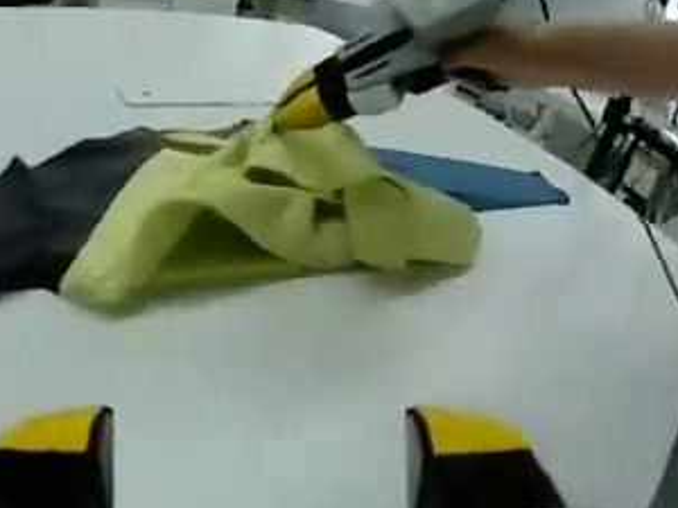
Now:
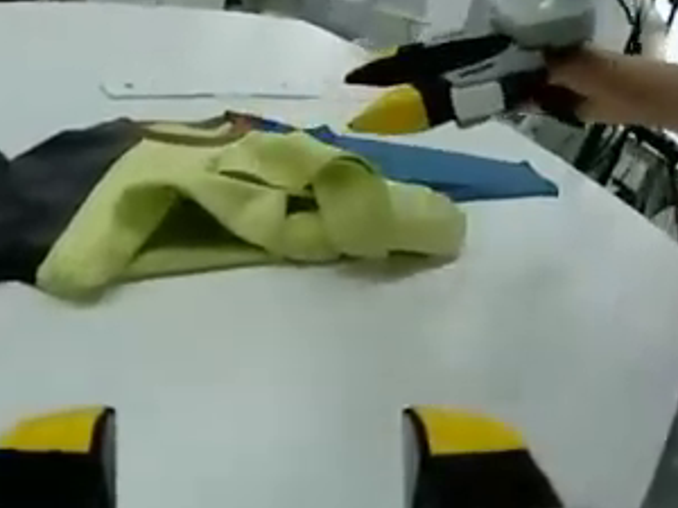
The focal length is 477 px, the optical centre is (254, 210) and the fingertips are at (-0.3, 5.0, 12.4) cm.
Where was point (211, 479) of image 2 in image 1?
[226, 488]
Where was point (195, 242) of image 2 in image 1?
[218, 252]
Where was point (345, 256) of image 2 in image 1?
[363, 265]
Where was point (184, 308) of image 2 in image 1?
[207, 318]
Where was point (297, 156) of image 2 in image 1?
[322, 163]
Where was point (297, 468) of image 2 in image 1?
[311, 477]
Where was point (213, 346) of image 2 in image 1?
[236, 356]
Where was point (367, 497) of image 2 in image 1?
[377, 505]
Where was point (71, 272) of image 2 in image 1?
[95, 281]
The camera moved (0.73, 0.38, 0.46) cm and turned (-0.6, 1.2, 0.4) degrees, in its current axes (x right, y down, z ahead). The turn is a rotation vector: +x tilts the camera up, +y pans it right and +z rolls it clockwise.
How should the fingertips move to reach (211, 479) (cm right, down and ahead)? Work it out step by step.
Same point in image 1: (226, 488)
Lens distortion: too large to triangulate
Depth by eye: about 17.4 cm
Right of the camera: about -1.8 cm
Down from the camera: about 11.1 cm
From the fingertips = (right, down, depth) - fingertips = (-1.8, 11.1, 17.4) - (-0.3, 5.0, 12.4) = (-1.5, 6.1, 5.0) cm
Between the fingers? no
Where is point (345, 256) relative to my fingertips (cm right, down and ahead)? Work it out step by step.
Same point in image 1: (363, 265)
Lens distortion: small
Without the rotation = (363, 265) rotated by (0.6, -1.2, -0.4) degrees = (353, 259)
Parallax in x = 353 - 345 = 8 px, too small to triangulate
Depth by eye: about 33.5 cm
Right of the camera = (x - centre x) * depth / focal length = (345 - 254) * 33.5 / 477 = 6.4 cm
Down from the camera = (y - centre y) * depth / focal length = (256 - 210) * 33.5 / 477 = 3.2 cm
From the fingertips = (right, down, depth) - fingertips = (6.4, 3.2, 33.5) - (-0.3, 5.0, 12.4) = (6.7, -1.8, 21.1) cm
Between the fingers? no
